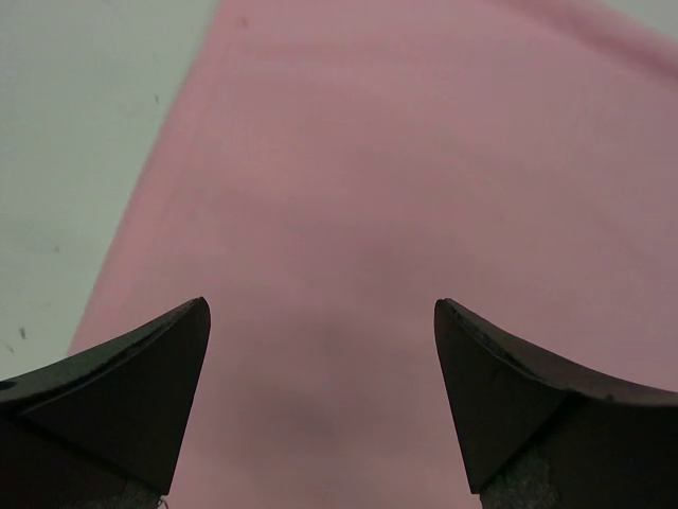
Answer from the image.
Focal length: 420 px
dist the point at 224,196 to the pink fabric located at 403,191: 0.12 m
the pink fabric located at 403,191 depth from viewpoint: 0.28 m
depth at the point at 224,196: 0.26 m
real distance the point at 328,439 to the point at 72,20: 0.30 m
